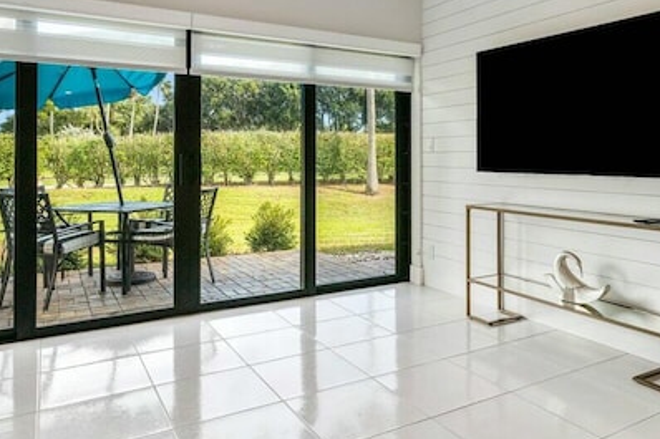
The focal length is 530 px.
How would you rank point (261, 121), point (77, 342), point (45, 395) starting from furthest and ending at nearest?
1. point (261, 121)
2. point (77, 342)
3. point (45, 395)

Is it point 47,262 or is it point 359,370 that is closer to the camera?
point 359,370

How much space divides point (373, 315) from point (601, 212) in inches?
65.8

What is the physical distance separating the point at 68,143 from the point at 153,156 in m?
0.53

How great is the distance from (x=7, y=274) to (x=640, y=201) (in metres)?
3.85

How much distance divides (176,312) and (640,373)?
9.73 feet

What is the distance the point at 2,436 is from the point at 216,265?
201 centimetres

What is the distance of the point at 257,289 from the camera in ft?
14.1

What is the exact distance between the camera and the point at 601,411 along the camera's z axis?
2.40 meters

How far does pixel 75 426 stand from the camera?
240cm

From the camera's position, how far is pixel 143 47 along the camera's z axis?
3495 millimetres

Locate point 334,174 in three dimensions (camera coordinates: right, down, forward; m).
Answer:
(0.04, -0.38, 4.43)

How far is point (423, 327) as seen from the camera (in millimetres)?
3599

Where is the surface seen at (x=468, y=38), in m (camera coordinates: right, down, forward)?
(1.09, -1.42, 4.01)

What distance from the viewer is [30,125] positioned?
3349 mm

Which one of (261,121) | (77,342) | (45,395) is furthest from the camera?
(261,121)

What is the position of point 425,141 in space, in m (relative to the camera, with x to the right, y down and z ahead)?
(0.84, -0.69, 4.57)

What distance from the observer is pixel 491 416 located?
7.81 ft

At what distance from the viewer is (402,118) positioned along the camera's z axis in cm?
471

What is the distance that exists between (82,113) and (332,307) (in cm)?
222

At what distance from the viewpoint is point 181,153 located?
12.5 ft

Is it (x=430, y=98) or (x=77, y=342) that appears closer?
(x=77, y=342)
